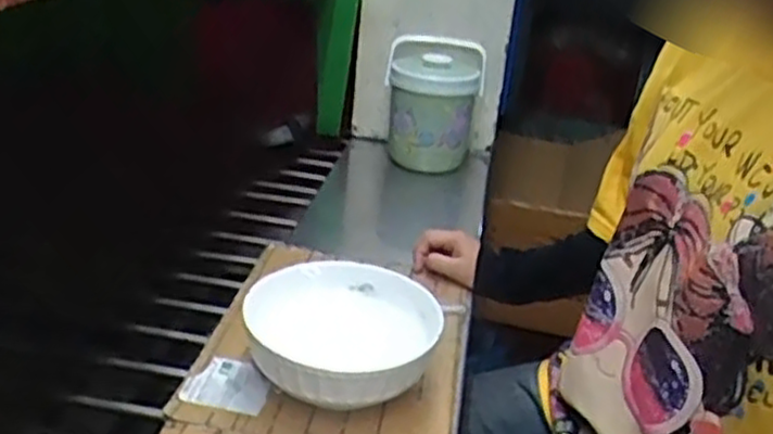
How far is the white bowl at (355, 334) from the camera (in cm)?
75.8
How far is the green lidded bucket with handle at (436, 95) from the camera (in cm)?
135.0
